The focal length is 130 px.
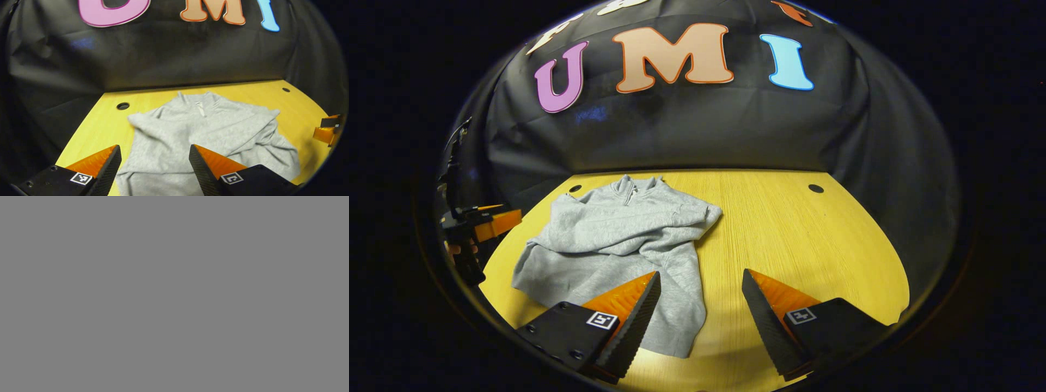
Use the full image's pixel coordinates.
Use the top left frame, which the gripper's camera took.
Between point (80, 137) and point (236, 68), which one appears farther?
point (236, 68)

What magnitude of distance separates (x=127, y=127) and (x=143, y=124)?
0.237 feet

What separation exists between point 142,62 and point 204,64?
26.0 cm

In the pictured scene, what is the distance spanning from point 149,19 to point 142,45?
0.353 ft

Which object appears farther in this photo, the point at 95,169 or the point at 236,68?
the point at 236,68

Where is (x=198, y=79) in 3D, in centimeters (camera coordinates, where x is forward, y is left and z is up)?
(56.2, -10.8, 9.4)

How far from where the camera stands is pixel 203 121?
349mm

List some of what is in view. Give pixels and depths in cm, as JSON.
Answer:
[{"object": "grey zip-neck sweatshirt", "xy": [204, 135], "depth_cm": 29.0}, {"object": "yellow wooden table", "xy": [99, 124], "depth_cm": 35.3}]

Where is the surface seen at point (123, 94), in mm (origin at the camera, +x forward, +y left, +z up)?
(531, 223, 17)

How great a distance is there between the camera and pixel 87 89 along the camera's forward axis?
47.7cm

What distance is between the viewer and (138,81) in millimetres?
511

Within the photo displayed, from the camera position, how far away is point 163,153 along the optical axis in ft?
0.808

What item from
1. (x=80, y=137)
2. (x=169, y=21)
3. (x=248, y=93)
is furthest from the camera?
(x=248, y=93)

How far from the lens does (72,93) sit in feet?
1.444

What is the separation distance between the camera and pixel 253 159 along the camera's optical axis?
22.3 cm

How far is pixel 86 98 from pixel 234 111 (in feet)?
1.963

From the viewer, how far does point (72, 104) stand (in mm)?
454

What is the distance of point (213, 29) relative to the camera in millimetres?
428
